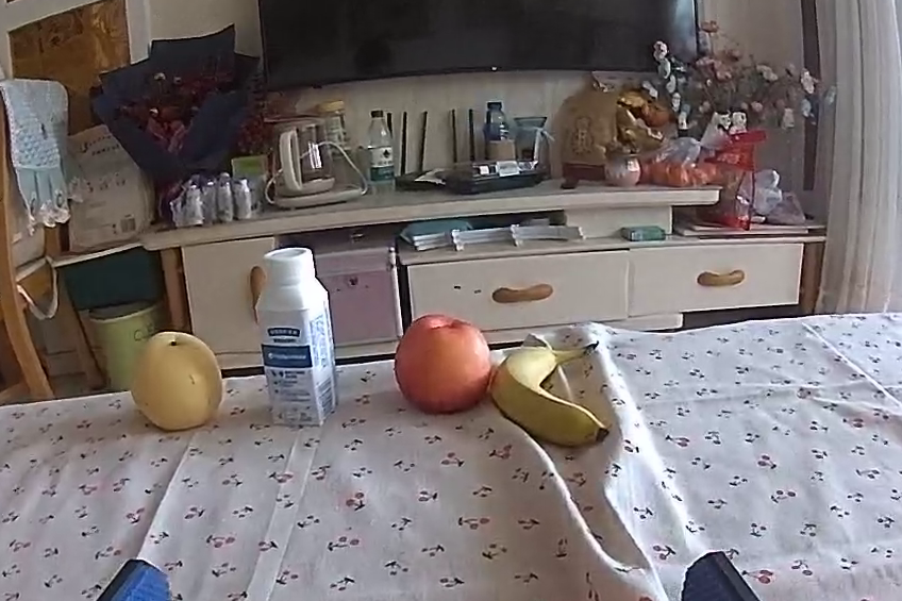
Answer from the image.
Poking the apple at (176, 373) so it moves away from the image's vertical centre line: right or left side? -> right
After spinning the image a half circle, would the white bottle at (295, 320) lie left or right of centre? -> right
If x increases rightward in the image, is the image x of the banana minus the image x of the apple negative or positive? -> positive
If the banana and the white bottle at (295, 320) are sorted by x with reverse=True, which ends up last, the banana or the white bottle at (295, 320)? -> the white bottle
